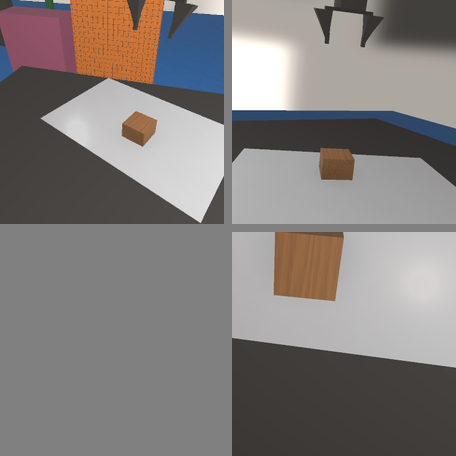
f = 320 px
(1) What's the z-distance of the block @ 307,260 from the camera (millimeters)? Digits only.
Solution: 296
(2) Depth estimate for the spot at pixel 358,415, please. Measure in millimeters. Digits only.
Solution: 469
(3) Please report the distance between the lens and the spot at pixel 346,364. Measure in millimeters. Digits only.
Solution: 418
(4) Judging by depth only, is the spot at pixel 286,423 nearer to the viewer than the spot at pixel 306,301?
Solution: No.
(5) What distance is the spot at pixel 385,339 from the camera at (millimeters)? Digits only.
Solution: 398
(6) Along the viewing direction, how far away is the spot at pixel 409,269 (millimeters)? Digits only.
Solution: 350
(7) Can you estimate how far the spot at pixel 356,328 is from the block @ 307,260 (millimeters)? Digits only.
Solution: 120
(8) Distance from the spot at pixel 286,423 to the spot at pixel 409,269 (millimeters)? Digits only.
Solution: 284
